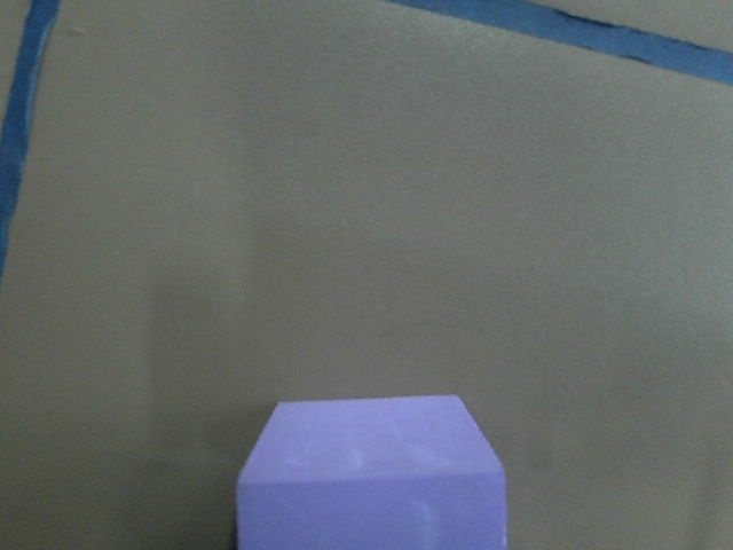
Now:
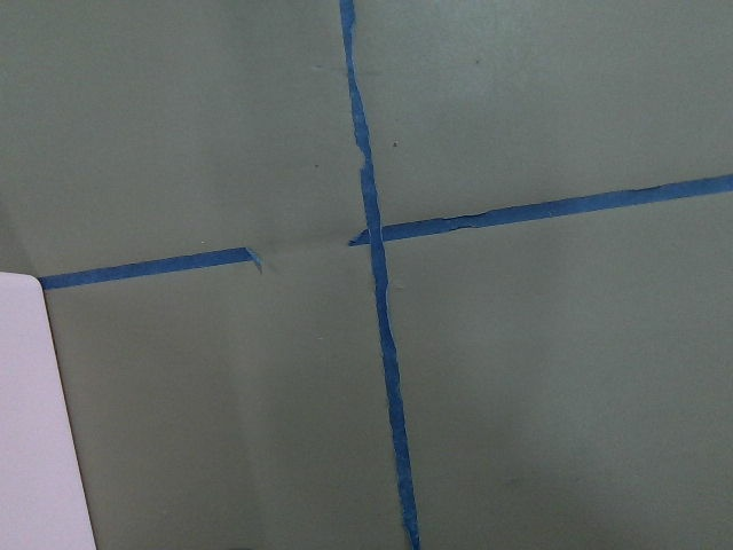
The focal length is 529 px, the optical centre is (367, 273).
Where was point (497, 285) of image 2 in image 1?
[265, 101]
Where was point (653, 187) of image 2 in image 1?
[599, 26]
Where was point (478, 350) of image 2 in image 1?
[186, 208]
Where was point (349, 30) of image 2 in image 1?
out of view
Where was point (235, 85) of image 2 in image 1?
out of view
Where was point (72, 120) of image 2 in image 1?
out of view
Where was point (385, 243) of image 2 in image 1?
out of view
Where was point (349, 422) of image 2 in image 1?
out of view
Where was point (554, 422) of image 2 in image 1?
[277, 383]
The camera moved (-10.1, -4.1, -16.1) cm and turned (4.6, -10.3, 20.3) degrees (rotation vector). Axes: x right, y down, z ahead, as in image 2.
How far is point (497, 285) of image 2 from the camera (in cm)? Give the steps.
Match in image 1: (265, 101)
Lens distortion: small
Without the rotation = (265, 101) rotated by (-4.6, 10.3, -20.3) degrees = (317, 177)
Parallax in x = 317 - 497 = -180 px
Pixels from centre = 317 - 367 = -50 px
Depth = (focal length × move right - pixels from centre × move ahead) / parallax = (529 × (-10.1) - (-50) × (-16.1)) / (-180) = (-5342.9 - 805) / (-180) = -6147.9 / (-180) = 34.2 cm
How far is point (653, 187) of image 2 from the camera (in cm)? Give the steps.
Match in image 1: (599, 26)
Lens distortion: small
Without the rotation = (599, 26) rotated by (-4.6, 10.3, -20.3) degrees = (607, -26)
Parallax in y = -26 - 187 = -213 px
Pixels from centre = -26 - 273 = -299 px
Depth = (focal length × move down - pixels from centre × move ahead) / parallax = (529 × (-4.1) - (-299) × (-16.1)) / (-213) = (-2168.9 - 4813.9) / (-213) = -6982.8 / (-213) = 32.8 cm
